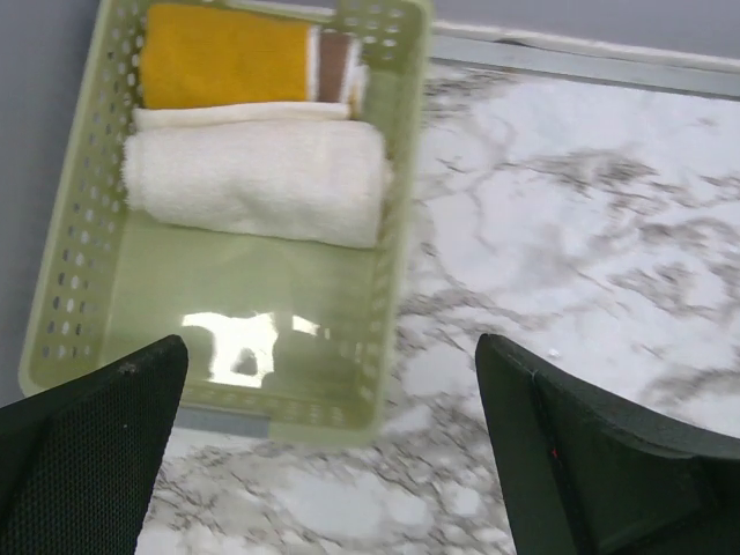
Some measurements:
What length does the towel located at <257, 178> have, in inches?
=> ~6.6 in
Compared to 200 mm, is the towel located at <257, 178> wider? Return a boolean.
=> false
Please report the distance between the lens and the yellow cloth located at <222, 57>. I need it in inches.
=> ~12.8 in
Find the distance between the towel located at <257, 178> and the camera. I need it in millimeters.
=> ~322 mm
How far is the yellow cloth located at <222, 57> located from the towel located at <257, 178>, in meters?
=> ~0.084 m
